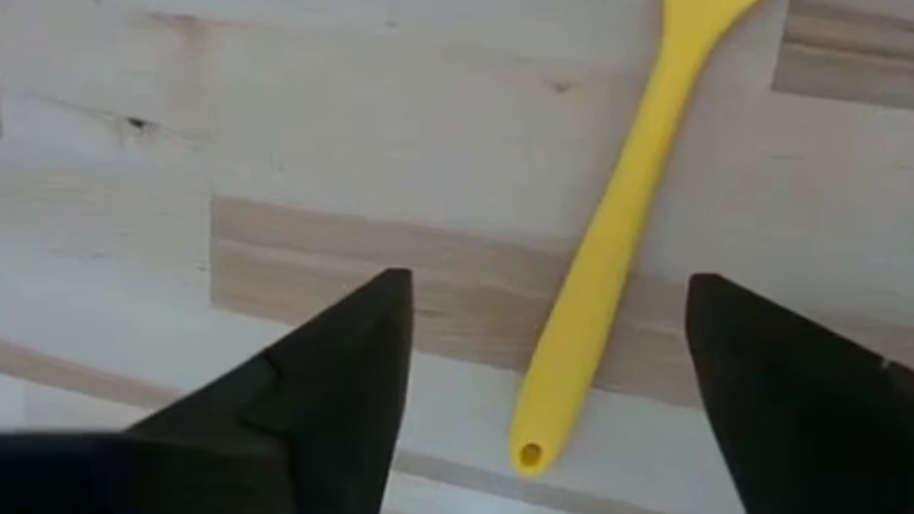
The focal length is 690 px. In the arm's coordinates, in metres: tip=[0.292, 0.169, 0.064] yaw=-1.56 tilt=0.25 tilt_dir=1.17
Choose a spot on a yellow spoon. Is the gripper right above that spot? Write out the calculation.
Yellow spoon: pixel (658, 161)
Spot straight below the gripper: (595, 178)
Gap right in the picture ≈ 0.015 m
Gap up in the picture ≈ 0.007 m
Picture right, in the arm's axes = (cos(yaw), sin(yaw)) = (cos(-1.56), sin(-1.56)) = (0.011, -1.000)
Picture up, in the arm's axes = (-sin(yaw), cos(yaw)) = (1.000, 0.011)
Move = gap right × picture right + gap up × picture up = 0.015 × (0.011, -1.000) + 0.007 × (1.000, 0.011) = (0.007, -0.015) m
Goal = tip + move = (0.292, 0.169) + (0.007, -0.015) = (0.299, 0.154) m
Length of the move = √(0.007² + (-0.015)²) = 0.017 m
Lined up (within 0.02 m)? 0.017 < 0.02, so yes
